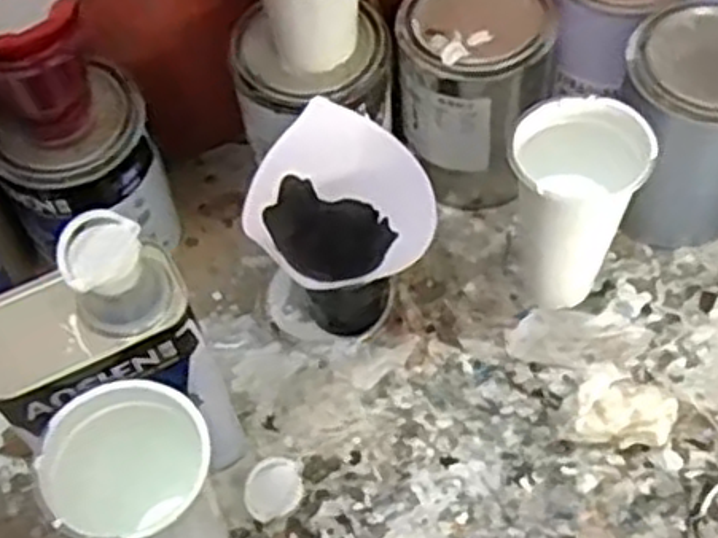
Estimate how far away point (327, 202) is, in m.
0.590
